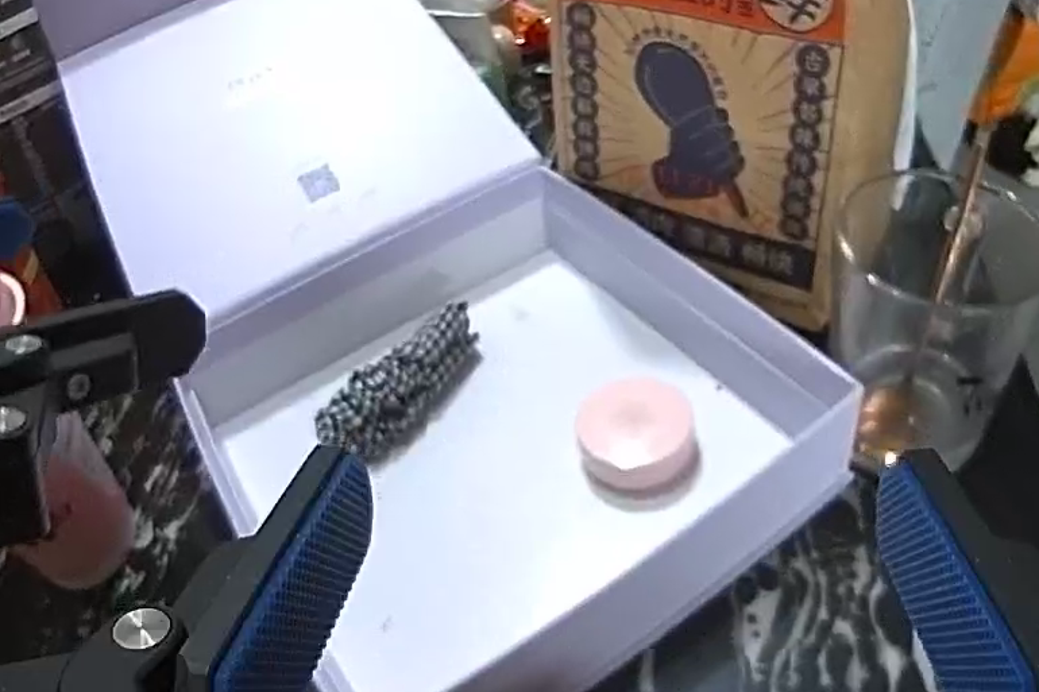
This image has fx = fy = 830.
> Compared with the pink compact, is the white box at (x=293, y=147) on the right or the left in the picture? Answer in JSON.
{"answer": "left"}
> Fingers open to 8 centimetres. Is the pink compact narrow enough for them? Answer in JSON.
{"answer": true}
